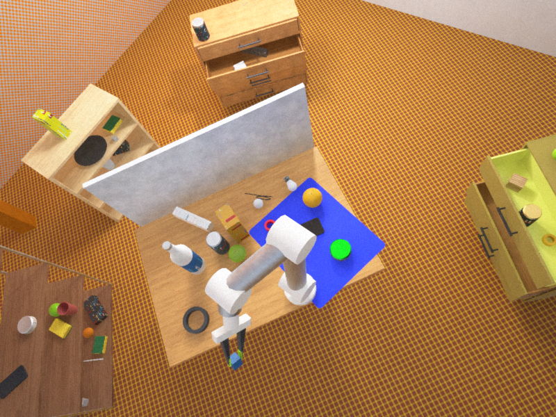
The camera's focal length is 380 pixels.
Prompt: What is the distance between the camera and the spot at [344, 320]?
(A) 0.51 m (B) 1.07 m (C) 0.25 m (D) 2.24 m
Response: D

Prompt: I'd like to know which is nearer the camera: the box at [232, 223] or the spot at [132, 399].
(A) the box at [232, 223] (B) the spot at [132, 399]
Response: A

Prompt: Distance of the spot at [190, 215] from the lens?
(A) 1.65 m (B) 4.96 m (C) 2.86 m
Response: A

